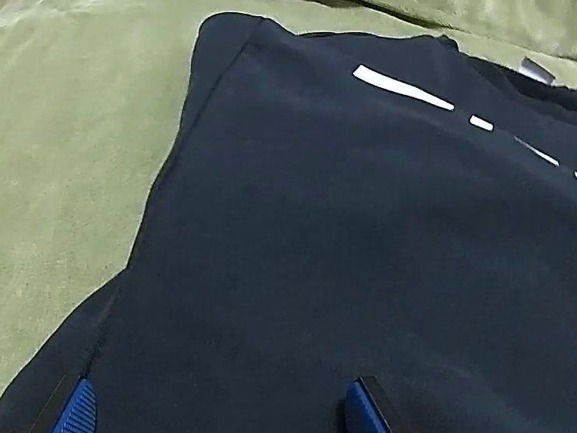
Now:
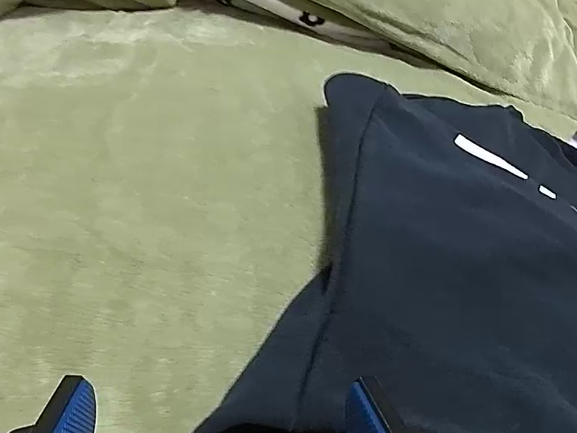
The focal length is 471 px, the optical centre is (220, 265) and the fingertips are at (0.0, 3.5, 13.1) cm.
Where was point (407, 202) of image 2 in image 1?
[265, 150]
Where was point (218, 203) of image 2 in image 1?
[51, 184]
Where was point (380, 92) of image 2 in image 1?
[254, 28]
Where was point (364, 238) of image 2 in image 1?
[185, 202]
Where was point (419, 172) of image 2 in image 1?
[292, 113]
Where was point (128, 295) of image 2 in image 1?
out of view
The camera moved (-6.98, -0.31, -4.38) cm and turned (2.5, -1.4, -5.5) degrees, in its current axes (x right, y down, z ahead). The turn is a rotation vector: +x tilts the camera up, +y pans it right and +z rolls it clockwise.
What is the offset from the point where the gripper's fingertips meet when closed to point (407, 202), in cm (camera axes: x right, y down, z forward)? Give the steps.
Same point in image 1: (265, 150)
Lens distortion: too large to triangulate
Depth by eye ≈ 22.6 cm
Right of the camera ≈ 9.6 cm
Down from the camera ≈ -3.2 cm
From the fingertips = (right, down, depth) − fingertips = (9.6, -3.2, 22.6) − (0.0, 3.5, 13.1) = (9.6, -6.7, 9.5) cm
Between the fingers? no
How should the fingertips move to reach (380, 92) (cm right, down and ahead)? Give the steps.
Same point in image 1: (254, 28)
Lens distortion: too large to triangulate
Depth by eye ≈ 29.0 cm
Right of the camera ≈ 10.8 cm
Down from the camera ≈ -11.6 cm
From the fingertips = (right, down, depth) − fingertips = (10.8, -11.6, 29.0) − (0.0, 3.5, 13.1) = (10.8, -15.1, 15.9) cm
Between the fingers? no
